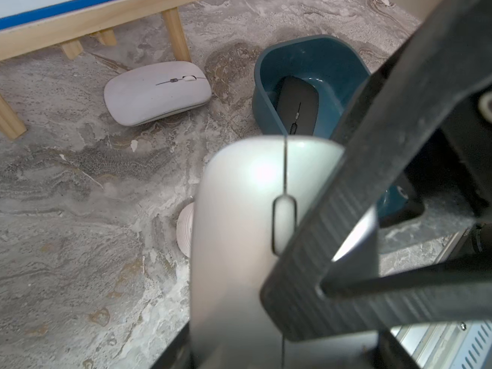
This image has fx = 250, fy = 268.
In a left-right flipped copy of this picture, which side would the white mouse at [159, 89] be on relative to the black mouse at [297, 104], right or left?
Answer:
right
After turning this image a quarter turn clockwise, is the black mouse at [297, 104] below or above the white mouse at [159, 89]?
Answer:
below
